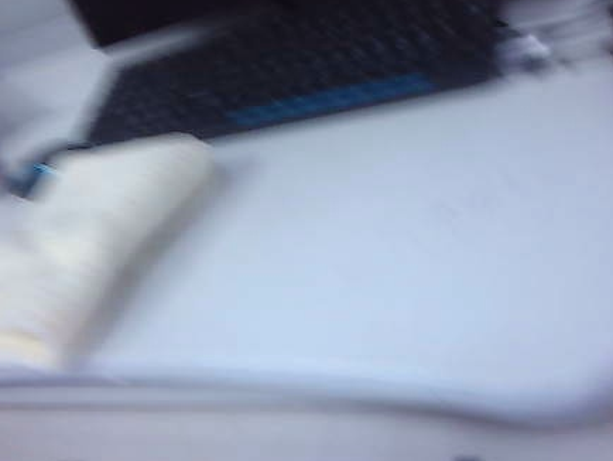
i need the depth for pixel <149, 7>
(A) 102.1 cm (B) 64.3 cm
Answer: B
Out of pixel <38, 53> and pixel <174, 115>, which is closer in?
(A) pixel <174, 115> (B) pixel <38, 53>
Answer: A
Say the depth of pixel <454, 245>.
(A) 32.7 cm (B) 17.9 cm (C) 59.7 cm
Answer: A
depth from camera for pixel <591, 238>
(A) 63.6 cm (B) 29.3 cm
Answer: B
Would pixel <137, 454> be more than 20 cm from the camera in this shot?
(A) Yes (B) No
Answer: A
